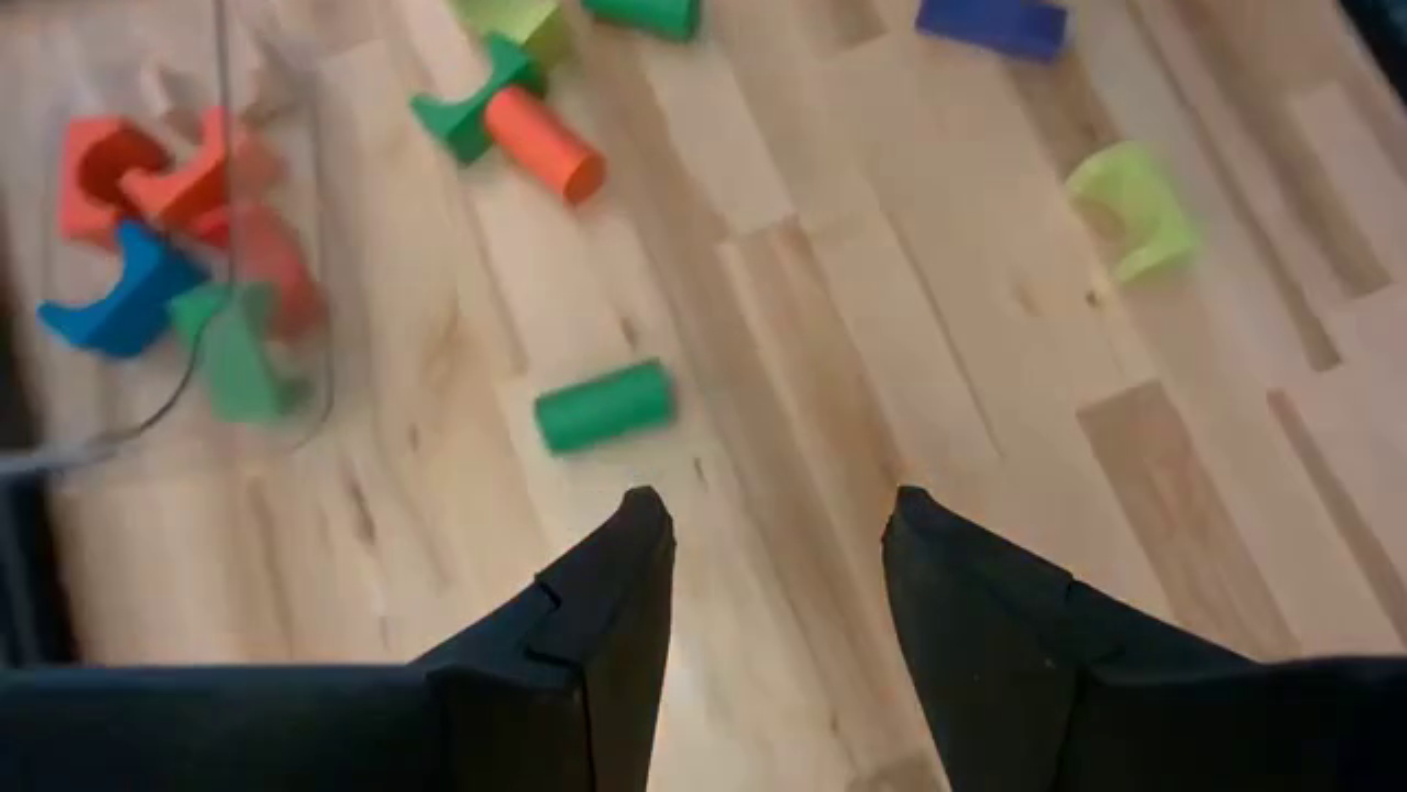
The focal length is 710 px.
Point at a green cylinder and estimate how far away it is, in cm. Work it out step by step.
Pixel: (603, 405)
Opposite edges: (539, 428), (673, 387)
Size in the image = √((673 - 539)² + (428 - 387)²) = 140 px
Actual size ≈ 6.4 cm
Depth = focal length × actual size / size in the image = 710 × 6.4 / 140 = 32.5 cm
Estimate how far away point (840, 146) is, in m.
0.375
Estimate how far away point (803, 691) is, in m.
0.325
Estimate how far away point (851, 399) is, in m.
0.350
